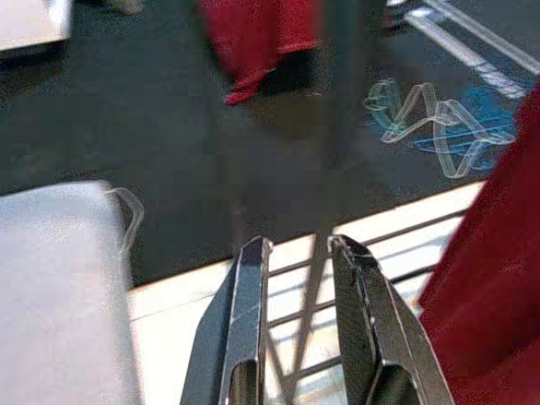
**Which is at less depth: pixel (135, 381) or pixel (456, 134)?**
Comparing how far pixel (135, 381) and pixel (456, 134) are from the camera, the nearer is pixel (135, 381).

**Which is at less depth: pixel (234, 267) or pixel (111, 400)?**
Comparing how far pixel (234, 267) and pixel (111, 400) are from the camera, the nearer is pixel (234, 267).

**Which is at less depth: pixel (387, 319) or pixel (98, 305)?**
Comparing how far pixel (387, 319) and pixel (98, 305) are from the camera, the nearer is pixel (387, 319).

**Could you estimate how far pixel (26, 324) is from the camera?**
The estimated depth of pixel (26, 324) from the camera is 519 mm.

